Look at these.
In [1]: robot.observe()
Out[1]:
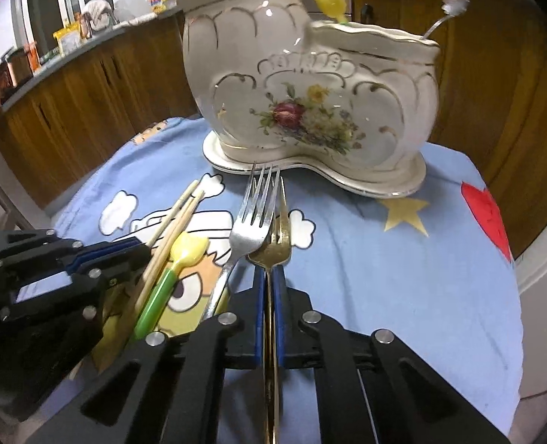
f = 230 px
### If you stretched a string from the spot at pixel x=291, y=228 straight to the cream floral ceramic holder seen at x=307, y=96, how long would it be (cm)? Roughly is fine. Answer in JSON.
{"result_cm": 8}

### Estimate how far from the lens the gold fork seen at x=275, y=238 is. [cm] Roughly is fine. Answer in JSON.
{"result_cm": 14}

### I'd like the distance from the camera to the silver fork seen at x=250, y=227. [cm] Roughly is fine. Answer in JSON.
{"result_cm": 15}

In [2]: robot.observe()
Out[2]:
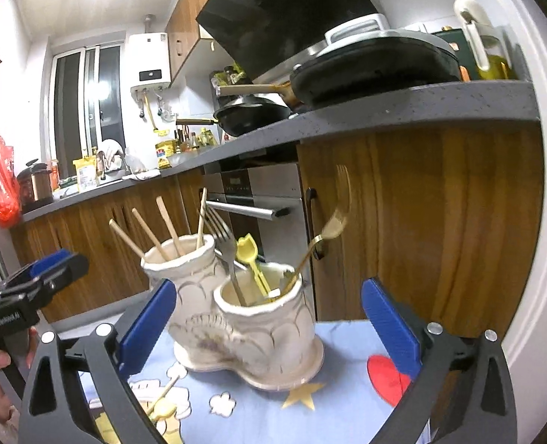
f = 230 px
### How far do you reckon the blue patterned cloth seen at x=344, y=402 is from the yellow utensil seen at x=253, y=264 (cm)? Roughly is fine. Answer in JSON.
{"result_cm": 17}

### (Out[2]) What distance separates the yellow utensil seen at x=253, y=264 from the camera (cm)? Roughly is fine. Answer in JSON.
{"result_cm": 23}

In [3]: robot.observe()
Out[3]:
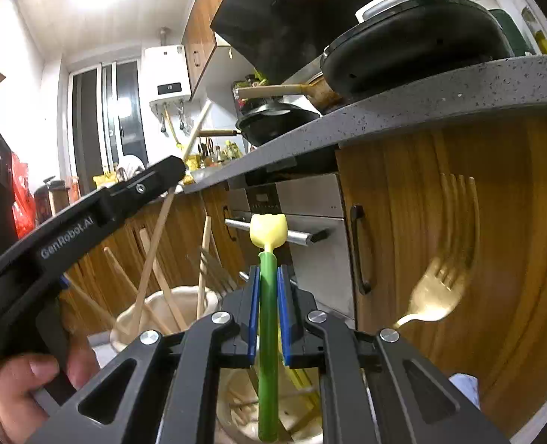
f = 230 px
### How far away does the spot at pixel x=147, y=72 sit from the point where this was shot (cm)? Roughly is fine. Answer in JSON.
{"result_cm": 135}

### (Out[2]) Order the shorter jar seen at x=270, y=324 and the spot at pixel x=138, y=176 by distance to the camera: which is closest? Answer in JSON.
{"result": "shorter jar seen at x=270, y=324"}

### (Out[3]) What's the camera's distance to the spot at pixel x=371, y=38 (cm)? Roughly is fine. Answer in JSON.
{"result_cm": 16}

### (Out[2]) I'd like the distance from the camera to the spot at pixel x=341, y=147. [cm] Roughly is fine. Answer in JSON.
{"result_cm": 36}

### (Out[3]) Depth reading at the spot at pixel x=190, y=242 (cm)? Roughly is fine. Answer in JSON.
{"result_cm": 128}

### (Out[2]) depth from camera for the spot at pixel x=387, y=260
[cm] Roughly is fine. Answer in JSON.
{"result_cm": 35}

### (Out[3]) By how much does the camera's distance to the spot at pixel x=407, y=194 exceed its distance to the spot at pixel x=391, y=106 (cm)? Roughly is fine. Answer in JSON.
{"result_cm": 5}

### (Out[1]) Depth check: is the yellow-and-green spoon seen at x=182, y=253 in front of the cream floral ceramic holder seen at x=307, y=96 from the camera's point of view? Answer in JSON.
{"result": false}

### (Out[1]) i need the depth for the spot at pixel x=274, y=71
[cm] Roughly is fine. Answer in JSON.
{"result_cm": 11}

